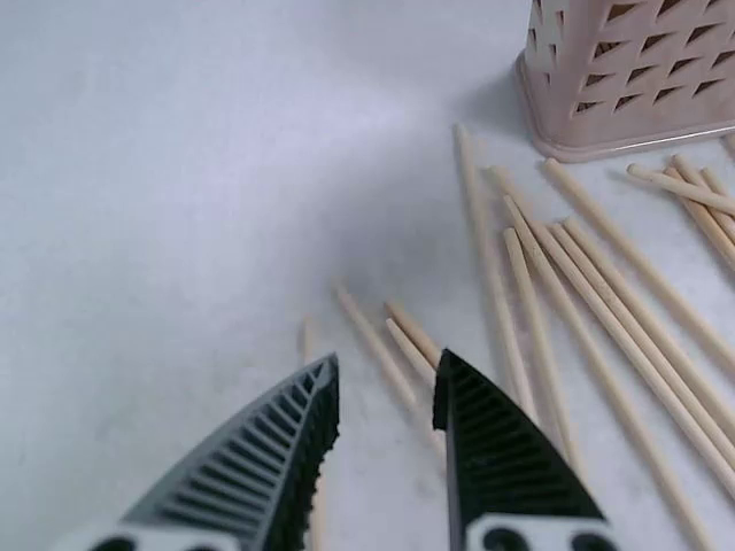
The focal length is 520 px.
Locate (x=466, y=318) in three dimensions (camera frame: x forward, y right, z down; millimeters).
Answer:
(203, 43, 19)

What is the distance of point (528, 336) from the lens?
0.647 feet

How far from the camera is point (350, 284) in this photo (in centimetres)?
21.3

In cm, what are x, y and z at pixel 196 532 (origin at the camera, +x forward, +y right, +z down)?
(7.4, -2.2, 3.7)

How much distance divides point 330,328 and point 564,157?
120 mm

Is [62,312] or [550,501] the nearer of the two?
[550,501]

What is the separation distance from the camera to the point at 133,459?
0.20m

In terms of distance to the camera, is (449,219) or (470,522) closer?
(470,522)

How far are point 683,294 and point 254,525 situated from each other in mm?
185

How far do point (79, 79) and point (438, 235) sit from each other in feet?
0.65

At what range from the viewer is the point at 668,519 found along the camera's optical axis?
0.17 meters

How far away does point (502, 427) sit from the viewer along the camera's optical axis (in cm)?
10.0

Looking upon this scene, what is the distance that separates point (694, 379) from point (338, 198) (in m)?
0.15

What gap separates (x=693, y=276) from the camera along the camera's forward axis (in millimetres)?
198

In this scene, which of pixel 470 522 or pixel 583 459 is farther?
pixel 583 459

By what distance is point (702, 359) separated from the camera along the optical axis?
0.618ft

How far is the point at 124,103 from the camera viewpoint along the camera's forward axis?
257 mm

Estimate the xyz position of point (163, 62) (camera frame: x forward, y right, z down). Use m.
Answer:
(0.262, -0.096, -0.103)

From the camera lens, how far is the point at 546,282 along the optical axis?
0.20 m

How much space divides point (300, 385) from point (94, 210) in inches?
6.86

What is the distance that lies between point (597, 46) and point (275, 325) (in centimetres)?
15.4
